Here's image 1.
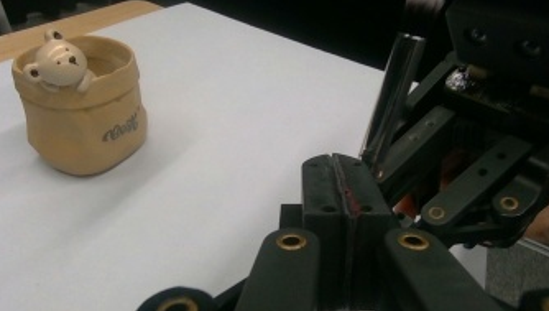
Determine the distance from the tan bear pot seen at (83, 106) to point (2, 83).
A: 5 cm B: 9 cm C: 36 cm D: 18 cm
D
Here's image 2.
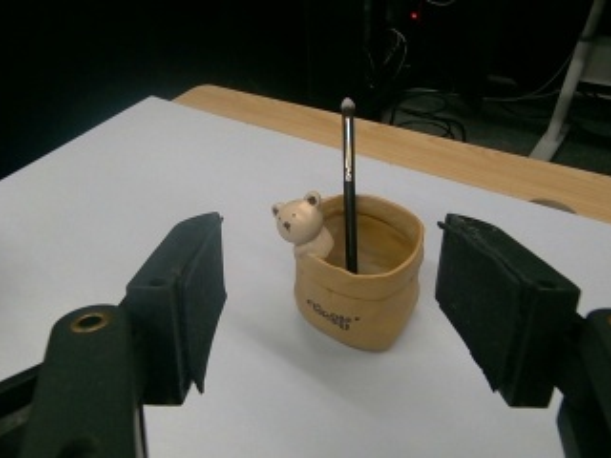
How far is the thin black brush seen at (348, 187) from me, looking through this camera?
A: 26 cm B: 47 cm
A
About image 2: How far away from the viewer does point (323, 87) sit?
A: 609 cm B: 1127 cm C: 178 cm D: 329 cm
C
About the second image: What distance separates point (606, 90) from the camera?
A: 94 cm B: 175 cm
B
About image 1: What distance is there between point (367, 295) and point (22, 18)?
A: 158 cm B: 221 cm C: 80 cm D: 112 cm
B
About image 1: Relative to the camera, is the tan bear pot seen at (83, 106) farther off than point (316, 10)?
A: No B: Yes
A
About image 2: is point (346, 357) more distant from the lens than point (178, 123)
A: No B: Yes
A
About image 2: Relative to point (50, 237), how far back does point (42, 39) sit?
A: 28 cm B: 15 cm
A
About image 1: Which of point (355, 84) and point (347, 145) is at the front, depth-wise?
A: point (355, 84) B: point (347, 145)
B
